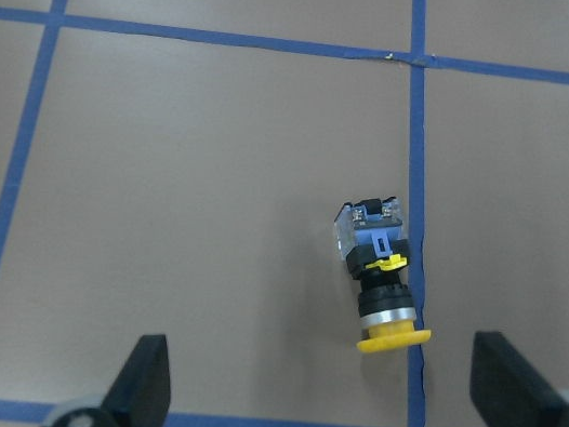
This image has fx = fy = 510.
(1) Can you tell how far pixel (164, 172) is from the camera in cm? Roughly is fine.
Solution: approximately 30 centimeters
(2) Estimate the true distance between pixel (62, 103) and pixel (371, 183). (in cm) Roughly is fine.
Solution: approximately 20 centimeters
(3) For my depth test, please say which of pixel (441, 174) and pixel (287, 397) is the farther object.
Solution: pixel (441, 174)
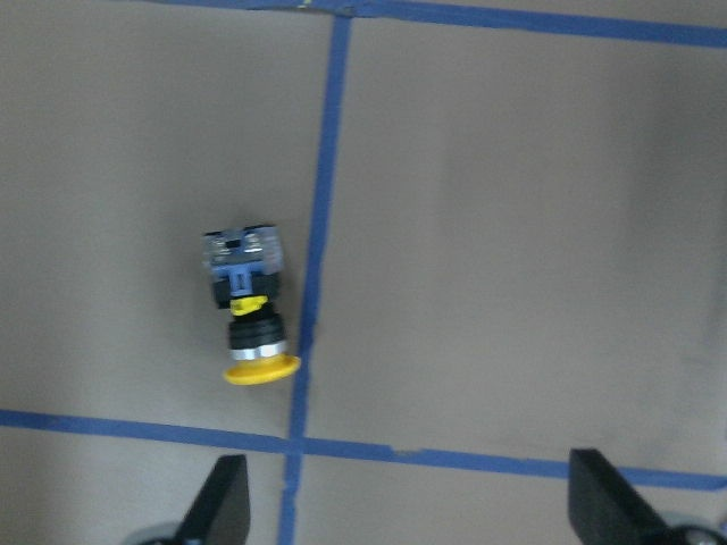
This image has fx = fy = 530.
(4) Can you tell how far pixel (304, 369) is from the camera in cm? Roughly is fine.
Solution: approximately 29 centimeters
(5) Estimate the true distance between pixel (445, 278) and pixel (304, 369). (in cm) Roughly is fine.
Solution: approximately 9 centimeters
